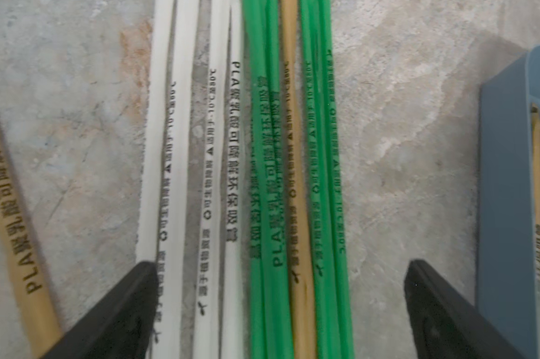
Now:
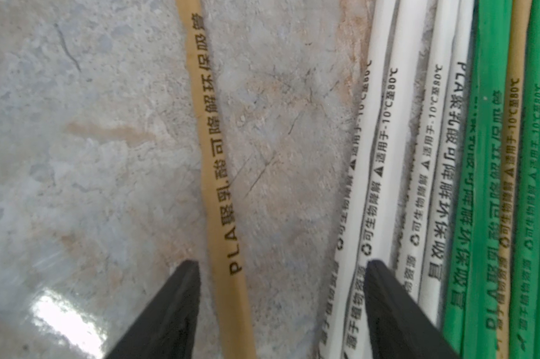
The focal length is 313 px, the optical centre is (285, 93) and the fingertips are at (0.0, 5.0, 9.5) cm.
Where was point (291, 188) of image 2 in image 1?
[91, 206]
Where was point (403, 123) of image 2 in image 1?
[184, 123]
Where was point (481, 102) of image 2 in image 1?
[253, 89]
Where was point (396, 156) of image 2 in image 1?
[181, 152]
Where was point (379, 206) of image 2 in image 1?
[170, 197]
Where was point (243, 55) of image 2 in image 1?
[30, 108]
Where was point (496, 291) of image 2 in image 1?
[282, 235]
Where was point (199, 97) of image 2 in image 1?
out of view
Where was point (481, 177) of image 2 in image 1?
[259, 147]
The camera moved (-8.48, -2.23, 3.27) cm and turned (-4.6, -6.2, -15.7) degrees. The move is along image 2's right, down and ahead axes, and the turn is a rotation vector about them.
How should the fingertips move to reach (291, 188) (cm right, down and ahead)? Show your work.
Same point in image 1: (91, 206)
Lens distortion: small
With the camera's turn undone = (91, 206) rotated by (4.6, 6.2, 15.7) degrees = (120, 125)
Parallax in x = 120 - 291 = -171 px
Pixels from centre = 120 - 285 = -165 px
Depth = (focal length * move right - pixels from centre * move ahead) / parallax = (313 * (-8.48) - (-165) * 3.27) / (-171) = (-2654.24 - (-539.55)) / (-171) = -2114.69 / (-171) = 12.4 cm
Right of the camera ≈ 0.2 cm
Down from the camera ≈ 3.5 cm
Offset = (right, down, depth) - fingertips = (0.2, 3.5, 12.4) - (0.0, 5.0, 9.5) = (0.2, -1.5, 2.9) cm
If I closed now, would that point be between the fingertips? no
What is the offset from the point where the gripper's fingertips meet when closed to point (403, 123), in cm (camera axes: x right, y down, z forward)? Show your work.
Same point in image 1: (184, 123)
Lens distortion: small
With the camera's turn undone = (184, 123) rotated by (4.6, 6.2, 15.7) degrees = (219, 75)
Parallax in x = 219 - 403 = -184 px
Pixels from centre = 219 - 285 = -66 px
Depth = (focal length * move right - pixels from centre * move ahead) / parallax = (313 * (-8.48) - (-66) * 3.27) / (-184) = (-2654.24 - (-215.82)) / (-184) = -2438.42 / (-184) = 13.3 cm
Right of the camera = (x - centre x) * depth / focal length = (403 - 285) * 13.3 / 313 = 5.0 cm
Down from the camera = (y - centre y) * depth / focal length = (123 - 93) * 13.3 / 313 = 1.3 cm
Offset = (right, down, depth) - fingertips = (5.0, 1.3, 13.3) - (0.0, 5.0, 9.5) = (5.0, -3.7, 3.8) cm
If I closed now, would that point be between the fingertips? no
